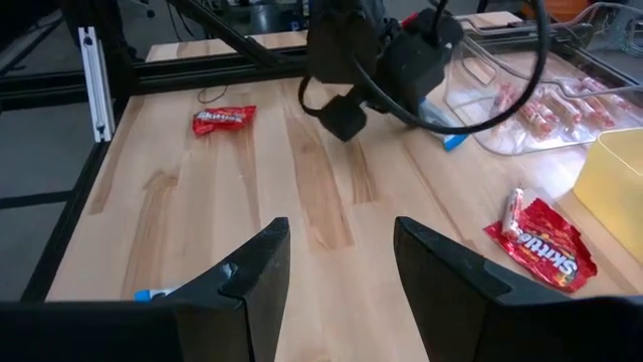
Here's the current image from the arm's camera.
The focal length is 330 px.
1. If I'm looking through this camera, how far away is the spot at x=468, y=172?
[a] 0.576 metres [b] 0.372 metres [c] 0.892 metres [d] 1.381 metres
b
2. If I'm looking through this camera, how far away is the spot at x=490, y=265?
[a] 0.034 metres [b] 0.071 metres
b
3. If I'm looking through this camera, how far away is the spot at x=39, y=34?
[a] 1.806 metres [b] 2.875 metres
b
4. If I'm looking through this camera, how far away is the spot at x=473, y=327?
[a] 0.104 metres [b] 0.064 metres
b
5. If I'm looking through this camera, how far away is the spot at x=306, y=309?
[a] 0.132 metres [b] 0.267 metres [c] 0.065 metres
b
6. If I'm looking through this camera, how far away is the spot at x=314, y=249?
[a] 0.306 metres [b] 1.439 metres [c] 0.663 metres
a
